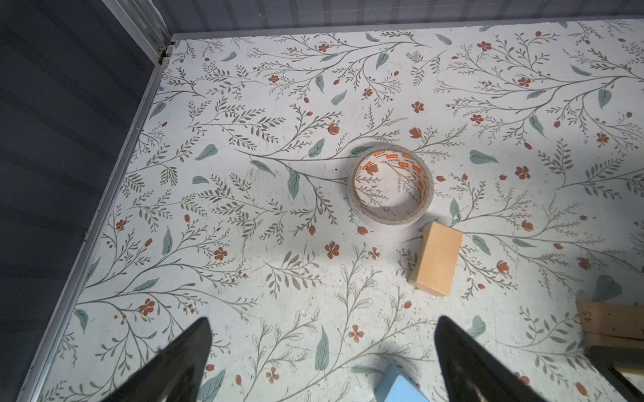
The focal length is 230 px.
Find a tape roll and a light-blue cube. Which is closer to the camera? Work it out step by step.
Tape roll: at (390, 183), depth ≈ 27.2 cm
Light-blue cube: at (394, 383), depth ≈ 18.2 cm
Comparison: 18.2 < 27.2
Closer to the camera: light-blue cube
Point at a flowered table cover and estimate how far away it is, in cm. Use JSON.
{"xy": [235, 239], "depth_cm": 26.4}
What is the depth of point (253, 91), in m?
0.340
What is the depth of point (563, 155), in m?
0.266
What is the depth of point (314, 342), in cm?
22.2
